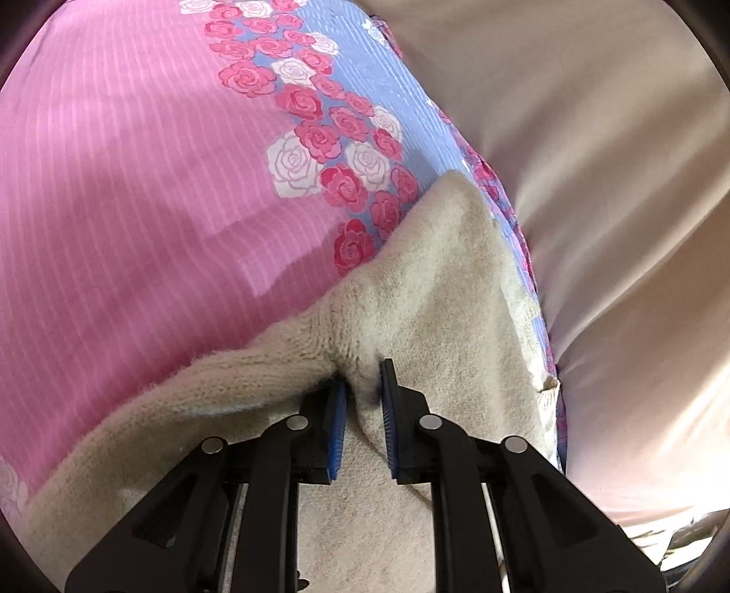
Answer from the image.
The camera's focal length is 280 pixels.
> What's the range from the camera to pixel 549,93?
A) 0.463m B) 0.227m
B) 0.227m
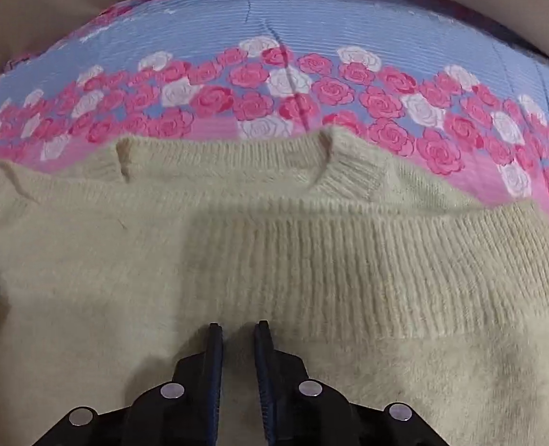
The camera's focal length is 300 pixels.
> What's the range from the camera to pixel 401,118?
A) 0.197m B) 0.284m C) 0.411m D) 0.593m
A) 0.197m
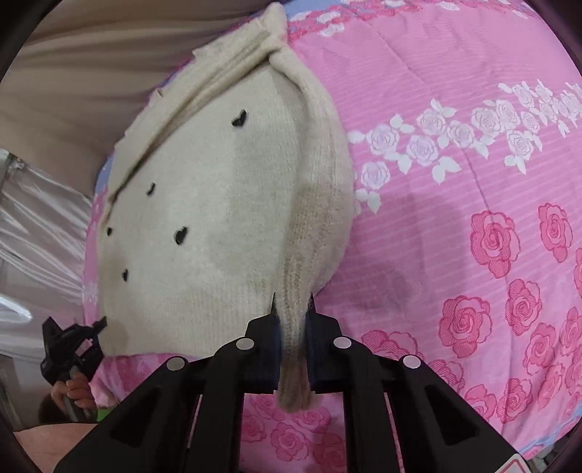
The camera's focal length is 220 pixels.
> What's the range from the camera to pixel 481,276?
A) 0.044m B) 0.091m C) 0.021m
B) 0.091m
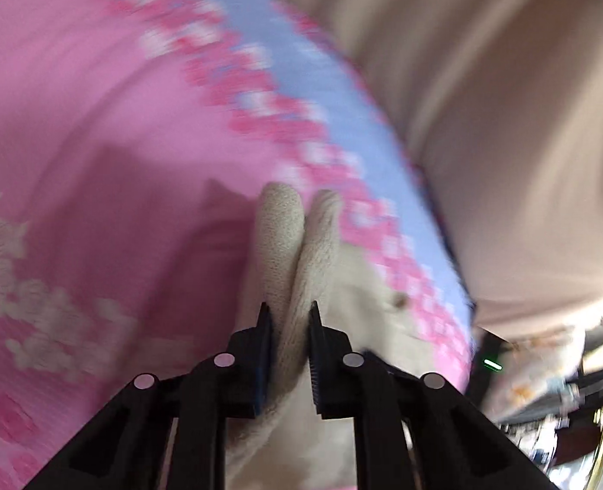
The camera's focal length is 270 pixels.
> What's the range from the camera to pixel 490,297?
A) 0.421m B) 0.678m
B) 0.678m
